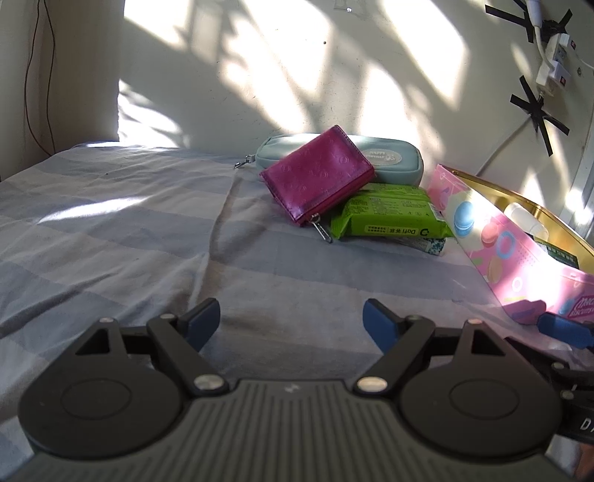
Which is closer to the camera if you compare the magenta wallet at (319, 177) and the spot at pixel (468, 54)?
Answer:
The magenta wallet at (319, 177)
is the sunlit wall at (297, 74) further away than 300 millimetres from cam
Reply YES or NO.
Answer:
YES
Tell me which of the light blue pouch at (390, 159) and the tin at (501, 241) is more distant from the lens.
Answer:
The light blue pouch
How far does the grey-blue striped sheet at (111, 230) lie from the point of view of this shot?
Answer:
21.2 centimetres
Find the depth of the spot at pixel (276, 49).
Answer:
36.4 centimetres
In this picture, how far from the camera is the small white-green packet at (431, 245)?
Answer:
26.5 centimetres
